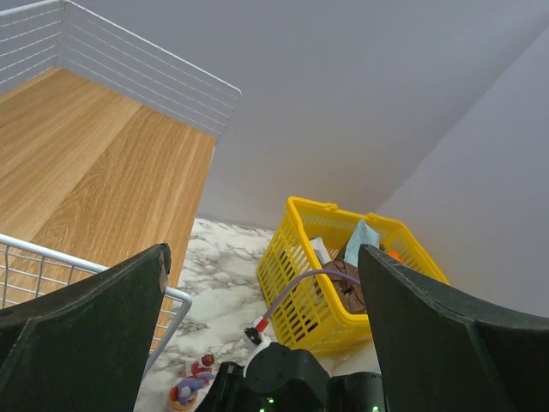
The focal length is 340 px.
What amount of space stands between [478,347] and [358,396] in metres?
0.342

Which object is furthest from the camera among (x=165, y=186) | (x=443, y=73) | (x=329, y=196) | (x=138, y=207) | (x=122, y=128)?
(x=329, y=196)

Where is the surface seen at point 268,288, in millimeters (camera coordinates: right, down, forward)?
(-20, 194, 828)

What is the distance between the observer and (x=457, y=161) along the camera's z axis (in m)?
0.951

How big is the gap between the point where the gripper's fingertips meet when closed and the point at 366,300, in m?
0.048

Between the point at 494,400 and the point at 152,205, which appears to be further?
the point at 152,205

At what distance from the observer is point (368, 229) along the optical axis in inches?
33.32

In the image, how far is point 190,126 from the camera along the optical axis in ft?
1.355

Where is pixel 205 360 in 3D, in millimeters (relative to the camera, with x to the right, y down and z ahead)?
(-124, 262, 581)

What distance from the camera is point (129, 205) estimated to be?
0.270 meters

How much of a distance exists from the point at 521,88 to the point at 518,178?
0.759 ft

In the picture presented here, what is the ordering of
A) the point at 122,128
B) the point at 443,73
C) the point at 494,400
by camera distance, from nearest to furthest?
the point at 494,400
the point at 122,128
the point at 443,73

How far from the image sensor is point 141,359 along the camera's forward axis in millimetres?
120

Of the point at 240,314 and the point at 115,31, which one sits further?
the point at 240,314

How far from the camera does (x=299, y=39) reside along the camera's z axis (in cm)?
68.4

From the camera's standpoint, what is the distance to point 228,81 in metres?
0.704

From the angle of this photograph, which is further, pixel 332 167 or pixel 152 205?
pixel 332 167

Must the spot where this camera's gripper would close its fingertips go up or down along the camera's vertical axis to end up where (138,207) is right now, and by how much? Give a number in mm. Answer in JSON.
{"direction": "up", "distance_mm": 21}

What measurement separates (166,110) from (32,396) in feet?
1.242

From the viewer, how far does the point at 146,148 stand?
0.336 metres

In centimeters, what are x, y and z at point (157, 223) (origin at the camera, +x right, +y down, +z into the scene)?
(-9.7, 1.1, 27.1)

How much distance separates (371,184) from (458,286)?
1.248ft

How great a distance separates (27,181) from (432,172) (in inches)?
40.13

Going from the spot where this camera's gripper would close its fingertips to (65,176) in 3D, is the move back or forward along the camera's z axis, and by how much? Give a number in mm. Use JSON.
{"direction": "forward", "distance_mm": 108}

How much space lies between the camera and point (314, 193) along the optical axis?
1016mm

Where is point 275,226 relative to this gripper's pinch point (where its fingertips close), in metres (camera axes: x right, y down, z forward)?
(0.003, 0.032, 0.919)

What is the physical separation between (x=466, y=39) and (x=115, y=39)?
785 mm
